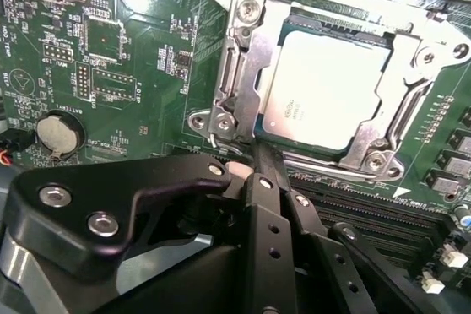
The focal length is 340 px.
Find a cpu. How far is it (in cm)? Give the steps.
Location: (325, 87)
Edge pixels: (309, 145), (332, 38)
Span in the image = sqrt((332 - 309)^2 + (145 - 38)^2) = 109 px
Physical span: about 4.4 cm
Depth = focal length * physical span / span in the image = 340 * 4.4 / 109 = 13.7 cm
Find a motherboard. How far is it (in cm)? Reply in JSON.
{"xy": [130, 55], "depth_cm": 14.5}
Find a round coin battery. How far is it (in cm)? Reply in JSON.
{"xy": [57, 134], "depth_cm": 16.2}
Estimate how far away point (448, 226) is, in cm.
16.1
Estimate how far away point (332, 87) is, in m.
0.134
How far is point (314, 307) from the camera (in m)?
0.081
